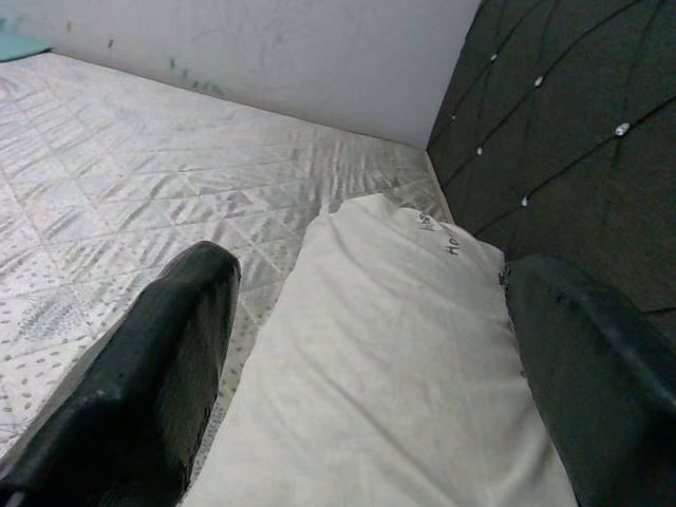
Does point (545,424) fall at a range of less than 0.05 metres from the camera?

No.

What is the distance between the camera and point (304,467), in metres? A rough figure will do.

About 0.33 metres.

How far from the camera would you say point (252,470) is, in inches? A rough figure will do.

About 13 inches.

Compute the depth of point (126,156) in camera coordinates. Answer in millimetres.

About 916 millimetres.

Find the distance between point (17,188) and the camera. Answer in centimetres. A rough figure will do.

About 74 centimetres.

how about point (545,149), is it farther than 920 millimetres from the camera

No.

